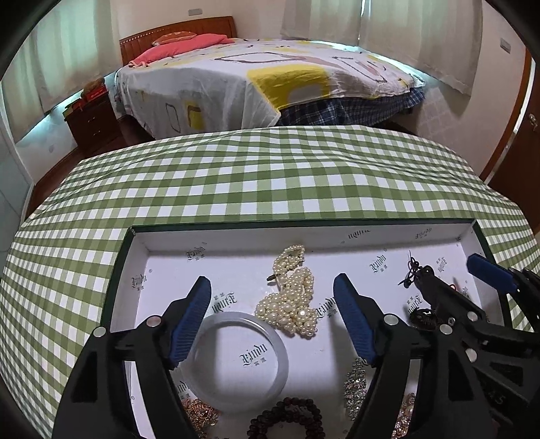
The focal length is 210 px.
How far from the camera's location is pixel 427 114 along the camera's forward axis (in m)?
1.029

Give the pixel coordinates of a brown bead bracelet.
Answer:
(287, 419)

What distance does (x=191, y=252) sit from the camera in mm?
155

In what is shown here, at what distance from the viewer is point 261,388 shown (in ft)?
0.328

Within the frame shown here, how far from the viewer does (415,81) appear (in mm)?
848

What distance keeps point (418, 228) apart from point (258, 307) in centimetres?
14.6

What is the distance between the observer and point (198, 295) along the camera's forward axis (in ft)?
0.310

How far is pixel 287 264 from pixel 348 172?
12.4cm

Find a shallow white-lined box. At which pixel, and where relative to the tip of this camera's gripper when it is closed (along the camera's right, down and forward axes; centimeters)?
(304, 227), offset (2.1, -3.4, 0.9)

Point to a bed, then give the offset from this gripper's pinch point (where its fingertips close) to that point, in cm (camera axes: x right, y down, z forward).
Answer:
(270,78), offset (-0.4, -30.2, 17.6)

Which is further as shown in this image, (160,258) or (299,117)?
(299,117)

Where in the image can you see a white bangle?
(236, 363)

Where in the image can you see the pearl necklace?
(294, 301)

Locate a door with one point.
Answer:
[520, 142]

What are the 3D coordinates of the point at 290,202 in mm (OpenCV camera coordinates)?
(16, -22, 191)

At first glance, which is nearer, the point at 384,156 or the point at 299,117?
the point at 384,156

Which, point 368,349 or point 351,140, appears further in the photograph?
point 351,140

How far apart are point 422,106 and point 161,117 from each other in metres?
1.632

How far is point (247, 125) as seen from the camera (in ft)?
1.110

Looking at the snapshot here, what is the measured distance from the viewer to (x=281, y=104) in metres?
0.351

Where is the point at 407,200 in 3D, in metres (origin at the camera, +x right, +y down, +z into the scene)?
(0.150, -0.029, 0.194)

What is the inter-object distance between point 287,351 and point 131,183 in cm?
24.9

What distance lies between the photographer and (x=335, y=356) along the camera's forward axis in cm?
11.3
